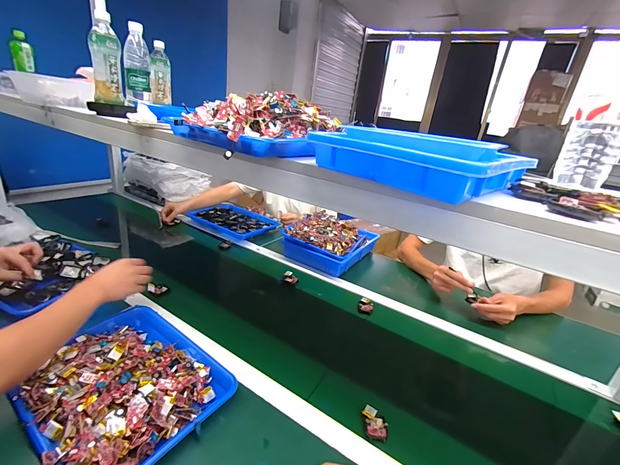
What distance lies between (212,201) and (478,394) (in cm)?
121.9

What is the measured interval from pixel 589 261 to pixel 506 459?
0.95 meters

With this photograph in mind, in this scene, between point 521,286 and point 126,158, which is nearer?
point 521,286

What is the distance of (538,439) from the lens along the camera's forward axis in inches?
34.32

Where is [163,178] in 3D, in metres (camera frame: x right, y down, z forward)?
(-0.628, -0.234, 1.267)

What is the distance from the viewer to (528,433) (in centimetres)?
89.2

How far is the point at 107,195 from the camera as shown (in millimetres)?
1404

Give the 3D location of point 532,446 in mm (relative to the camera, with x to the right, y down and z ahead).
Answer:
(639, 614, 874)

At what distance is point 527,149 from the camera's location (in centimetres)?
77.1

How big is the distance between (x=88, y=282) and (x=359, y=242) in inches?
30.86

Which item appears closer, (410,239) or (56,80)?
(56,80)

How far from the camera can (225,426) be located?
1.537 ft

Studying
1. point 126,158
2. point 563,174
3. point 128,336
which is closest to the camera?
point 563,174

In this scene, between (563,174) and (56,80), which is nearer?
(563,174)

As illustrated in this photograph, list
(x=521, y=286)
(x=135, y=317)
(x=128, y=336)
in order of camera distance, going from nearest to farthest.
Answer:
(x=128, y=336)
(x=135, y=317)
(x=521, y=286)

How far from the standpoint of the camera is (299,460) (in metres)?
0.45

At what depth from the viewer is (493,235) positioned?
0.32 metres

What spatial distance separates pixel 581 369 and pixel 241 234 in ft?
3.37

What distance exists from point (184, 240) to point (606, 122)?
1.42 m

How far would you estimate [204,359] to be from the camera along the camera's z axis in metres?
0.57

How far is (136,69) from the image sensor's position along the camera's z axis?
74.9 cm

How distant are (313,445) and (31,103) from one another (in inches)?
37.09

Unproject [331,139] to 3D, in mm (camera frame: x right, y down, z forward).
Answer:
(26, -113, 363)
